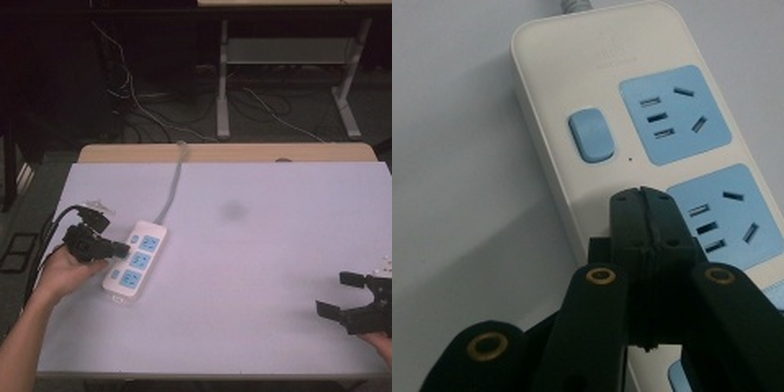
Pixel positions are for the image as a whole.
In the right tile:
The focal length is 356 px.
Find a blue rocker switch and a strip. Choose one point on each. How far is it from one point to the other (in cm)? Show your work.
Blue rocker switch: pixel (590, 136), depth ≈ 11.8 cm
Strip: pixel (652, 154), depth ≈ 12.3 cm
Offset across the image ≈ 2.2 cm
Depth offset = 12.3 − 11.8 = 0.5 cm
Straight-line distance = √(offset across the image² + depth offset²) = √(2.2² + 0.5²) = 2.3 cm
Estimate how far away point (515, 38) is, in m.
0.13
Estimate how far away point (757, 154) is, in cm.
16.8
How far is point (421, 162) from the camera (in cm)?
13.6
